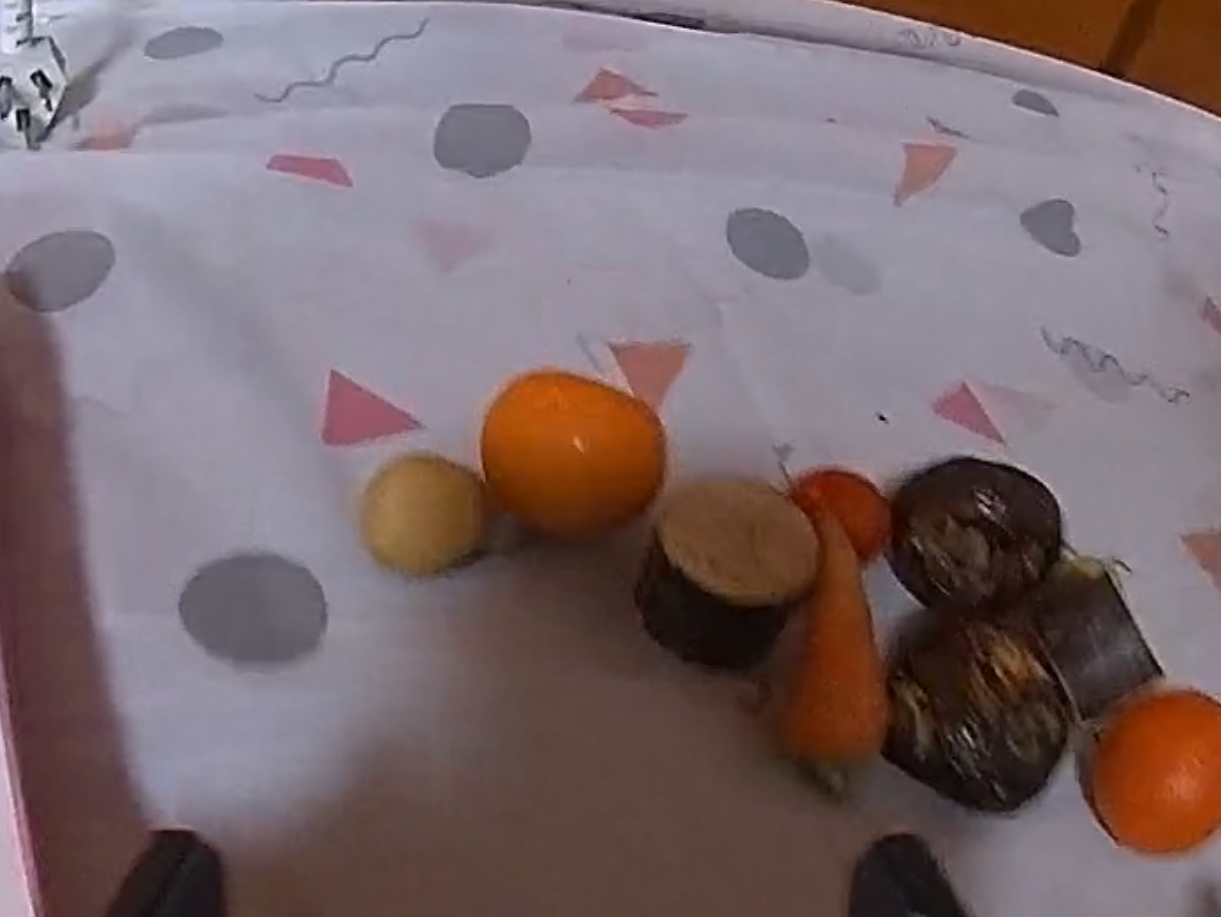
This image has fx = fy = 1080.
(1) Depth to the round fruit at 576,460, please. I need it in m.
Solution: 0.226 metres
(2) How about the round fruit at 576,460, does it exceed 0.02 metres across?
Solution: yes
